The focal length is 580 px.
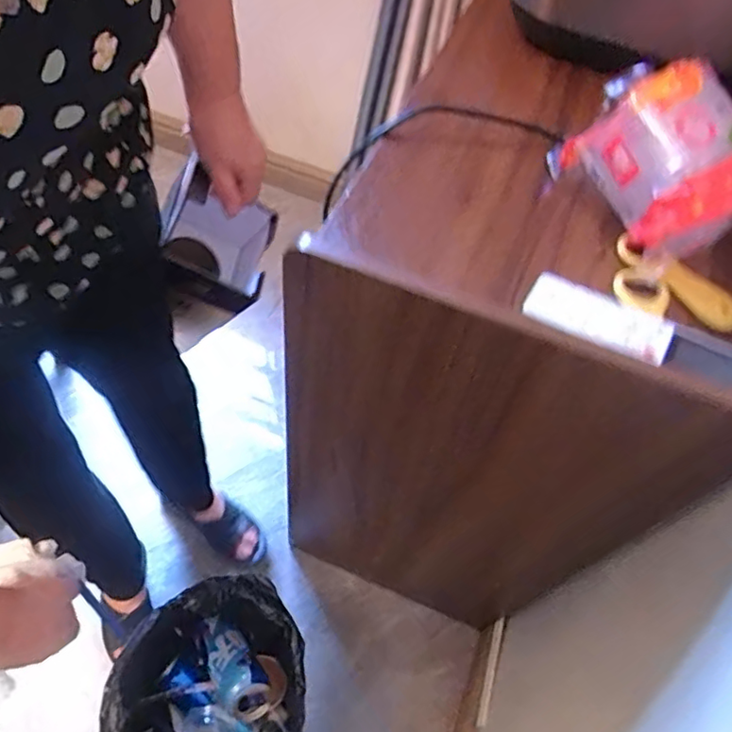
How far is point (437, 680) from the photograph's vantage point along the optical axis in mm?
1015

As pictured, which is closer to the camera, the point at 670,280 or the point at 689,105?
the point at 689,105

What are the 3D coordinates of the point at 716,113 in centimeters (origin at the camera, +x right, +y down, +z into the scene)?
(28.6, -20.5, 49.8)

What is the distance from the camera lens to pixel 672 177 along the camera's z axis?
516 mm

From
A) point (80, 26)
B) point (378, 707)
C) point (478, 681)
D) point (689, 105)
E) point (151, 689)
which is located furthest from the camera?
point (378, 707)

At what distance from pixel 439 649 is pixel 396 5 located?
1155mm

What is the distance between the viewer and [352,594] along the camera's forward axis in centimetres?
108.2

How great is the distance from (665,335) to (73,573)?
23.39 inches

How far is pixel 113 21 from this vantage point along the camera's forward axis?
26.3cm

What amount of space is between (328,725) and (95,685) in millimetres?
417

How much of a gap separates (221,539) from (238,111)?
777mm

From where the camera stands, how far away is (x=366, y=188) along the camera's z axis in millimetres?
577

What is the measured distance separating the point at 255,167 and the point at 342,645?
2.854ft

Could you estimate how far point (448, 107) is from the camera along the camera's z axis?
2.224 feet

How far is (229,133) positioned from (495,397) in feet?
1.152

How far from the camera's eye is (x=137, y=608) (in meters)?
0.946

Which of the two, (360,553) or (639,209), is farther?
(360,553)

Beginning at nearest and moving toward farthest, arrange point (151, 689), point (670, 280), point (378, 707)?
point (670, 280), point (151, 689), point (378, 707)

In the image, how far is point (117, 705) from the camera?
0.708 meters

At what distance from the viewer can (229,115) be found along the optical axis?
0.551 metres

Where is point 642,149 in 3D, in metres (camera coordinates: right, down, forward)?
(0.239, -0.186, 0.523)

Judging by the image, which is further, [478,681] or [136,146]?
[478,681]

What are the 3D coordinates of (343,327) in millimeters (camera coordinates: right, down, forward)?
(-21, -33, 514)
